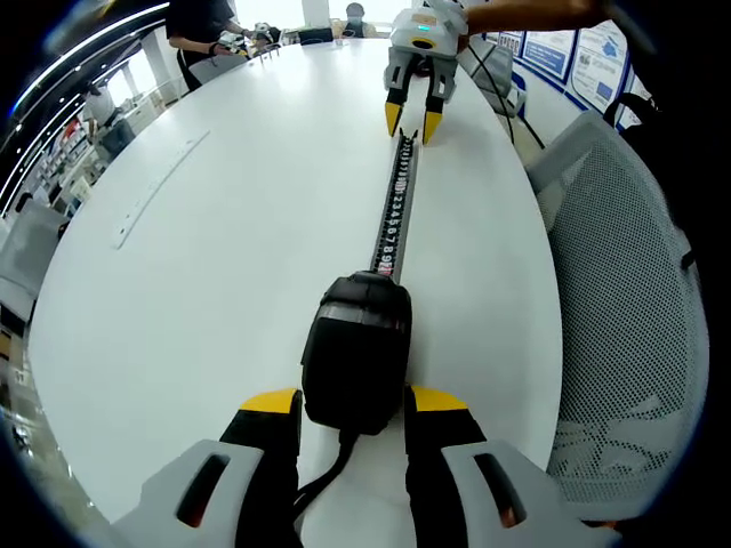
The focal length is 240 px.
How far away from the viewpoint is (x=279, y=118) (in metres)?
0.36

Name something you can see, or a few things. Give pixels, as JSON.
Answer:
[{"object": "grey mesh chair", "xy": [618, 296]}]

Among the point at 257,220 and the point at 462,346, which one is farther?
the point at 257,220

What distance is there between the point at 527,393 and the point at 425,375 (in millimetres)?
98

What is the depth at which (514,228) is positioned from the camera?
0.743 ft

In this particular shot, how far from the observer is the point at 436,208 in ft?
0.78

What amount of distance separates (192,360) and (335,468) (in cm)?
15.1

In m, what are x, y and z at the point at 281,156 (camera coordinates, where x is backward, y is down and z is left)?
(-0.289, -0.167, 0.109)

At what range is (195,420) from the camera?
145mm

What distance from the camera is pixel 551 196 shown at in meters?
0.25

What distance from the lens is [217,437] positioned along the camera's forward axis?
140 millimetres

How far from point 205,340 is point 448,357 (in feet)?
0.68

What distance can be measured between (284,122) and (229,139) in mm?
108

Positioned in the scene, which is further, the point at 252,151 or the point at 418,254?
the point at 252,151

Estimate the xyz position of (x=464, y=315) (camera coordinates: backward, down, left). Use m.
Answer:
(-0.186, 0.030, -0.085)

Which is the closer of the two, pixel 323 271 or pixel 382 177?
pixel 323 271

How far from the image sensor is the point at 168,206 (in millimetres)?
264

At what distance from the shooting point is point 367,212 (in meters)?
0.23
